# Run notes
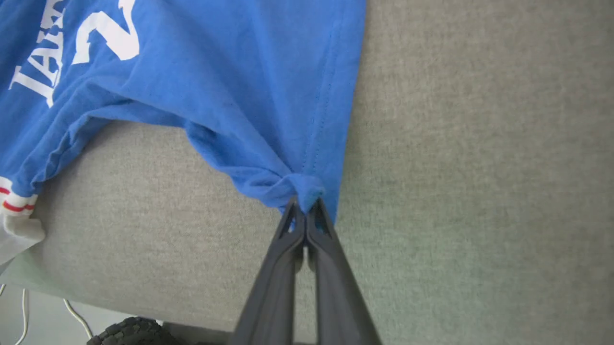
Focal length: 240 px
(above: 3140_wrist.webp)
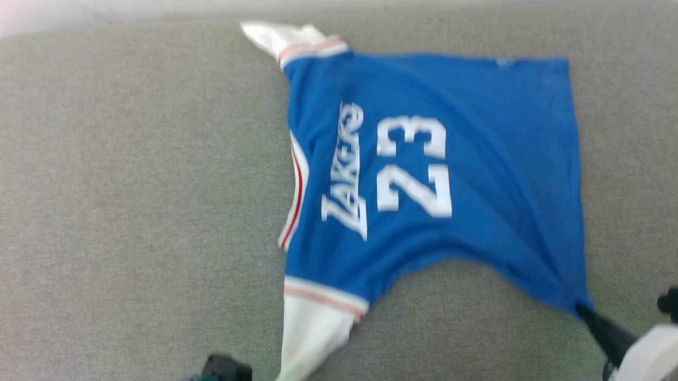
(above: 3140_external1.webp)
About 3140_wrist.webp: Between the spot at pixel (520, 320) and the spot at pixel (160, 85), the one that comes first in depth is the spot at pixel (520, 320).
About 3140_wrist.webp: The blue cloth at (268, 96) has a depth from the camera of 5.1 in.
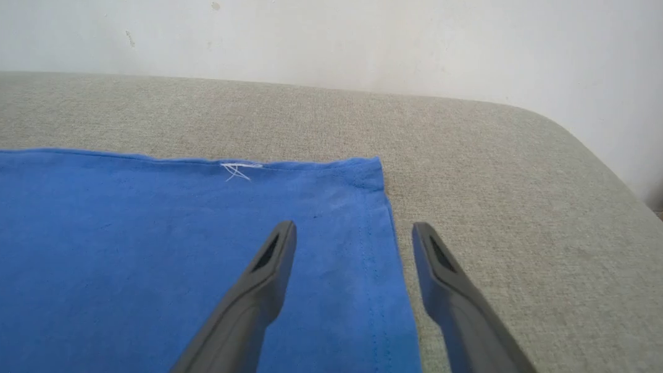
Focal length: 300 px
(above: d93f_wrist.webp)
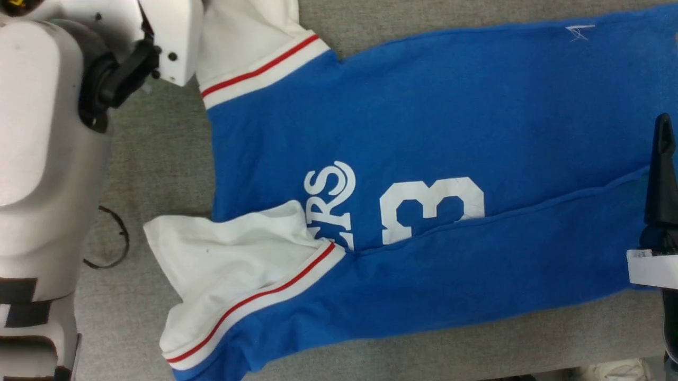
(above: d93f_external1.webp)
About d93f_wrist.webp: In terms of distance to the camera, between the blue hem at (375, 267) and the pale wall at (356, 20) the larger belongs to the pale wall.
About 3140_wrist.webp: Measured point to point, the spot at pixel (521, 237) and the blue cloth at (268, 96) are 5.4 in apart.
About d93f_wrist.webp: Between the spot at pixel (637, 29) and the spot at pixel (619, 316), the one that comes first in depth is the spot at pixel (619, 316).
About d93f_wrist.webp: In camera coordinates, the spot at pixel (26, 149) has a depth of 7.9 in.
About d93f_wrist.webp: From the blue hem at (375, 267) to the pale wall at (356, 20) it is 14.3 in.
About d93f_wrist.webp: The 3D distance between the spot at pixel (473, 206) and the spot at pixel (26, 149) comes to 11.4 in.
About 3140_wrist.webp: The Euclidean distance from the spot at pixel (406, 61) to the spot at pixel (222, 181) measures 4.7 in.
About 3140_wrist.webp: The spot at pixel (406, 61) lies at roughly 4.6 in from the camera.
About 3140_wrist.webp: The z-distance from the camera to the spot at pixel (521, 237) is 3.9 in.
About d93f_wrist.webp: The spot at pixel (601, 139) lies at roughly 20.2 in from the camera.
